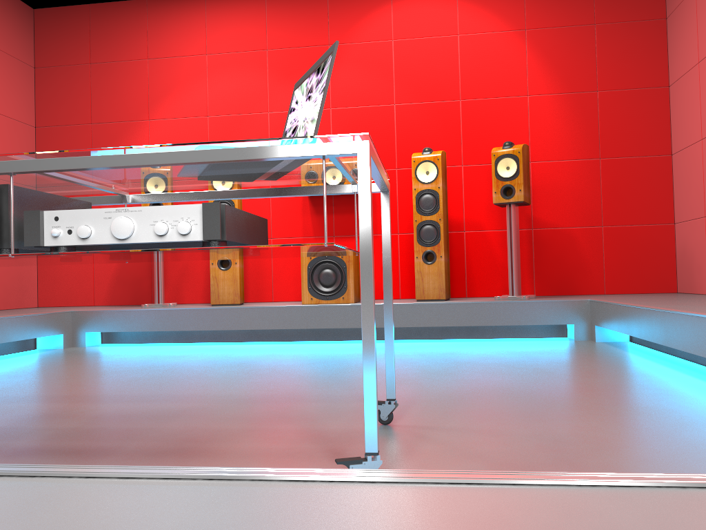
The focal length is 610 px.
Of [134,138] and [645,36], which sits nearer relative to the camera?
[645,36]

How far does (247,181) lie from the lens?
1691mm

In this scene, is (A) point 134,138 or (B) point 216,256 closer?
(B) point 216,256

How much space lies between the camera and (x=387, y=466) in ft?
4.36

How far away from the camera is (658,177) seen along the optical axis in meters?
4.44

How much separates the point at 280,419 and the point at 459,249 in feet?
10.0

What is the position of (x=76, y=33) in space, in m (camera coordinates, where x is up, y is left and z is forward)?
(1.92, 2.30, 5.07)

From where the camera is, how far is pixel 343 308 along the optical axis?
393 centimetres

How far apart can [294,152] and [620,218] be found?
3.88m

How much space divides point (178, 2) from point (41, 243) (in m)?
4.28

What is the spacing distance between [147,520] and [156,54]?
5.16 m

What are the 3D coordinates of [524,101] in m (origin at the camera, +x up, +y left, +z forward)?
(1.23, -1.28, 4.58)

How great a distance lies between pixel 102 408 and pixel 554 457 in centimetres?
145

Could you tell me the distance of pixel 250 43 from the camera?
4.87 meters

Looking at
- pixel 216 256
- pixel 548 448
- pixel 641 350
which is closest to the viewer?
pixel 548 448

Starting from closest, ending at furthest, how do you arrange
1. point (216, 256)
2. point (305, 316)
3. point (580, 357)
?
point (216, 256), point (580, 357), point (305, 316)

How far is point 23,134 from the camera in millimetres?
4956

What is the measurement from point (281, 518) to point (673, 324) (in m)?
2.42

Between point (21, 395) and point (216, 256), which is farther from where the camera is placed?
point (21, 395)

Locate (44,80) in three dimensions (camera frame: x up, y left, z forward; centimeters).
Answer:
(154, 257, 510)

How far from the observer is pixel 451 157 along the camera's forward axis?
15.2 ft

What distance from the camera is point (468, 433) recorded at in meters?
1.59

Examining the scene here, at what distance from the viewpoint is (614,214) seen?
448cm
